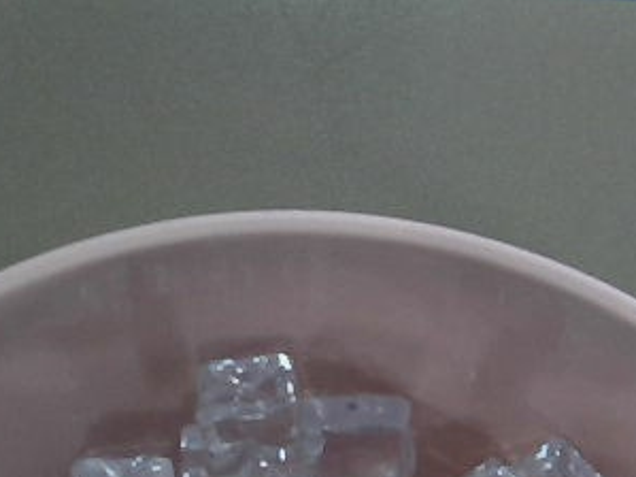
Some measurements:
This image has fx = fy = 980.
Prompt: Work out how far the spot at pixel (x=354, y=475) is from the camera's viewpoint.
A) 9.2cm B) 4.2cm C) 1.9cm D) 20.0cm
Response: D

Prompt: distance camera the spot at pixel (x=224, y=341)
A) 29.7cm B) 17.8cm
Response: B

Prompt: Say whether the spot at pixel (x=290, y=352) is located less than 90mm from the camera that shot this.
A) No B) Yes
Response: A

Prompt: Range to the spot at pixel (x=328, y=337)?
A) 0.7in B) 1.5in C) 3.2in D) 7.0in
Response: D

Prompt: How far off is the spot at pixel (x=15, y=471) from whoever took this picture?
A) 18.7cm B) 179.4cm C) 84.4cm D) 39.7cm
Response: A

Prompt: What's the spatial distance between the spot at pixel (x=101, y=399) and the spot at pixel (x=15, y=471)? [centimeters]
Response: 2.3cm

